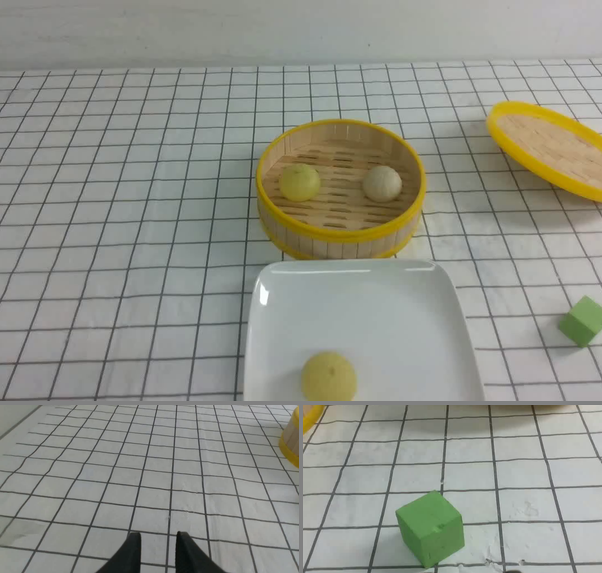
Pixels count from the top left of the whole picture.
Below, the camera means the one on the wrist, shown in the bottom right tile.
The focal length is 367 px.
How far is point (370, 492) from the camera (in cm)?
33.3
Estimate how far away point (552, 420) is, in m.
0.400
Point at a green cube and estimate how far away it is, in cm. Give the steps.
Location: (430, 527)
Endpoints: (414, 500), (450, 555)
Size in pixels = √((450 - 414)² + (555 - 500)²) = 66 px
True size ≈ 4.8 cm
Distance from the camera = focal length × true size / size in pixels = 367 × 4.8 / 66 = 26.7 cm
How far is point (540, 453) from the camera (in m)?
0.357
